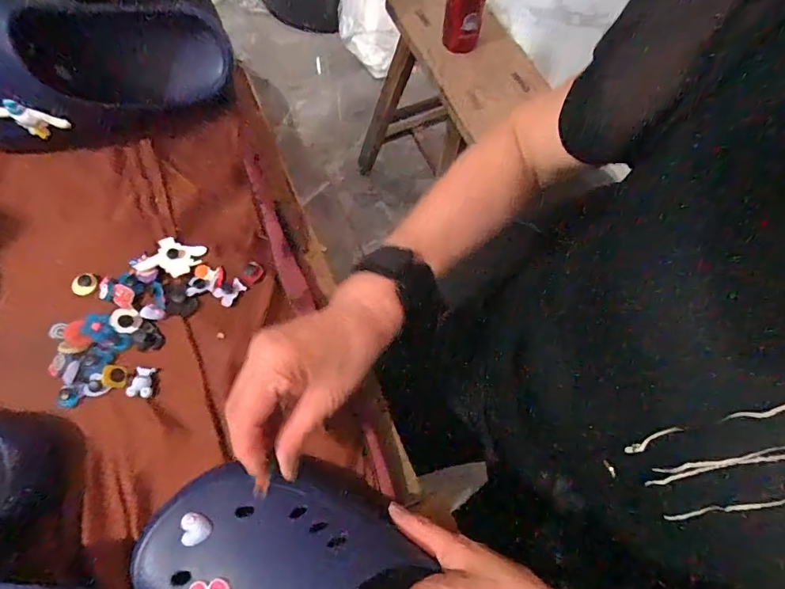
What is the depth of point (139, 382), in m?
0.372
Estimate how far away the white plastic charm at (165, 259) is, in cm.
41.9
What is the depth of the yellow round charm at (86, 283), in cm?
41.3
